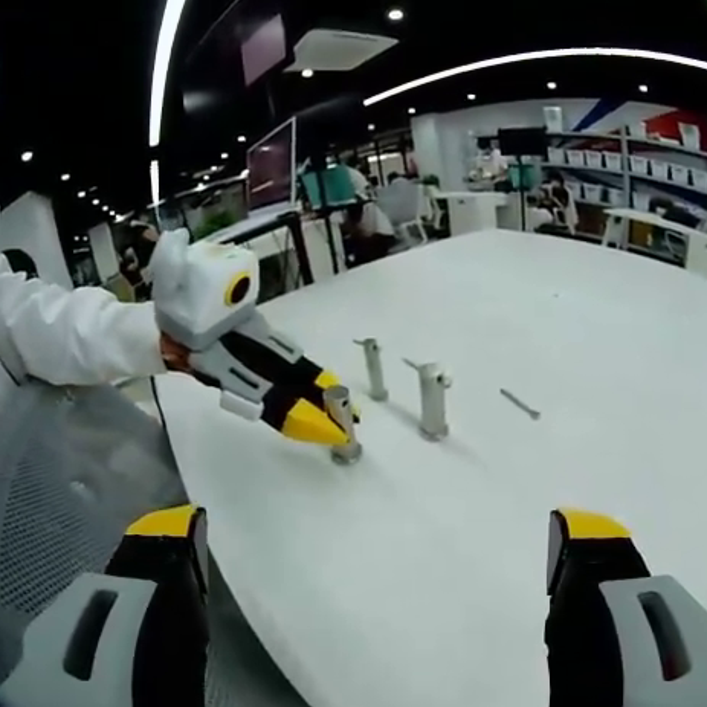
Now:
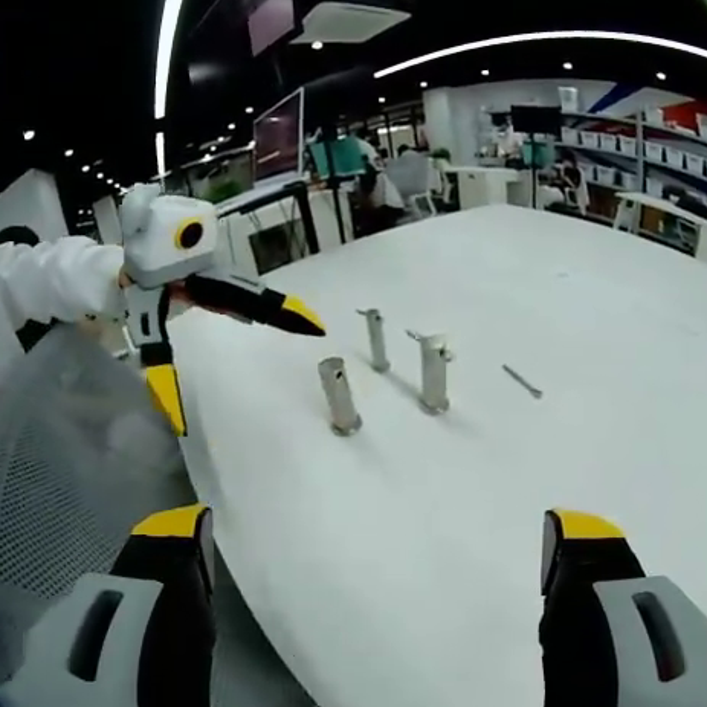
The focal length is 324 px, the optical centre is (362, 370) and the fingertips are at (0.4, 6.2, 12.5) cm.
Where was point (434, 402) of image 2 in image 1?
[433, 428]
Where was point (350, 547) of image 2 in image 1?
[353, 573]
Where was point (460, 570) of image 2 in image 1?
[463, 589]
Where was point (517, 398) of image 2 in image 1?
[515, 420]
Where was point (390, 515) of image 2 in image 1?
[392, 540]
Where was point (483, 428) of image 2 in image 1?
[482, 451]
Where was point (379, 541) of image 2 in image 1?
[382, 566]
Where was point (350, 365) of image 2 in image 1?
[351, 394]
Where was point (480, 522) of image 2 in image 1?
[482, 543]
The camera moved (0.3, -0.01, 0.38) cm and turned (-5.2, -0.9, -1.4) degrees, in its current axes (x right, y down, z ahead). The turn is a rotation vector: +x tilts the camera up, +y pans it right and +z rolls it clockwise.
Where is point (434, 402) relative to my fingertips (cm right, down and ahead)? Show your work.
Same point in image 1: (433, 428)
Lens distortion: small
Corrected for the turn = (433, 428) rotated by (5.2, 0.9, 1.4) degrees = (436, 400)
Disparity in x = 436 - 434 = 2 px, too small to triangulate
Estimated depth ≈ 25.8 cm
Right of the camera ≈ 5.9 cm
Down from the camera ≈ 2.6 cm
Offset = (right, down, depth) - fingertips = (5.9, 2.6, 25.8) - (0.4, 6.2, 12.5) = (5.5, -3.6, 13.3) cm
Is that point where the fingertips would close? no
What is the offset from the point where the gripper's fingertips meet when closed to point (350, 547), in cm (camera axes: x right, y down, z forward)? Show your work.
Same point in image 1: (353, 573)
Lens distortion: too large to triangulate
Estimated depth ≈ 18.1 cm
Right of the camera ≈ -0.7 cm
Down from the camera ≈ 11.1 cm
Offset = (right, down, depth) - fingertips = (-0.7, 11.1, 18.1) - (0.4, 6.2, 12.5) = (-1.1, 4.9, 5.6) cm
Is that point where the fingertips would close? no
